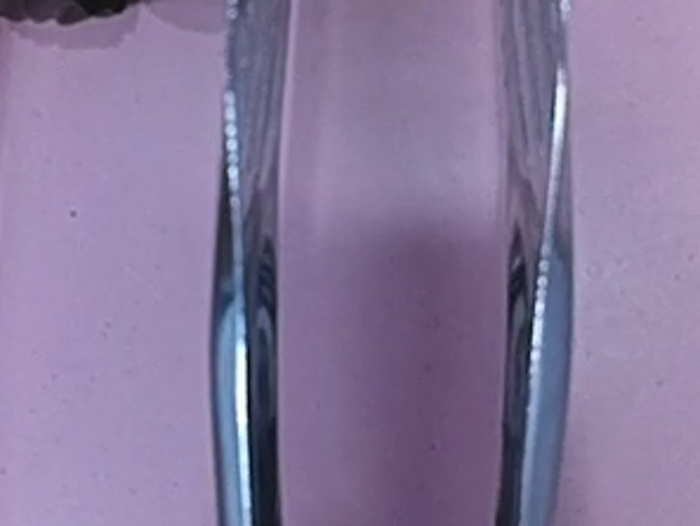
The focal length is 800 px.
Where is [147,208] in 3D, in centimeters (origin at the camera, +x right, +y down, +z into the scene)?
(-2.9, -0.8, 11.1)

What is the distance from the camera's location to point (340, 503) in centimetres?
10.4

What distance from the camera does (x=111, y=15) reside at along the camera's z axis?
11.1 centimetres

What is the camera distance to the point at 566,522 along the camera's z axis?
0.099 metres

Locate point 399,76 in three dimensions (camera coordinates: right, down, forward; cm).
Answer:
(0.7, -2.6, 10.8)

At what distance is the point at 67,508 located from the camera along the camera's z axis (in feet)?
0.358

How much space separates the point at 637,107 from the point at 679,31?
0.044ft

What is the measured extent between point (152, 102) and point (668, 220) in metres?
0.074

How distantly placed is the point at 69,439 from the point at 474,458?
0.058m

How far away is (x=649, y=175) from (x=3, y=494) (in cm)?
10.4

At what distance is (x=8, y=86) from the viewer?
0.380ft

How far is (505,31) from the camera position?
105 mm

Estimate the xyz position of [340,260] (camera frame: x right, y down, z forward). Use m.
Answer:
(-0.001, 0.000, 0.107)

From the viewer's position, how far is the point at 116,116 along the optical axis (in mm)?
113

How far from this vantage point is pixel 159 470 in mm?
108

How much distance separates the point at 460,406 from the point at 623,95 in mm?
47

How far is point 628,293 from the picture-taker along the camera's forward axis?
101 millimetres

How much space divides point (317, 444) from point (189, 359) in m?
0.021
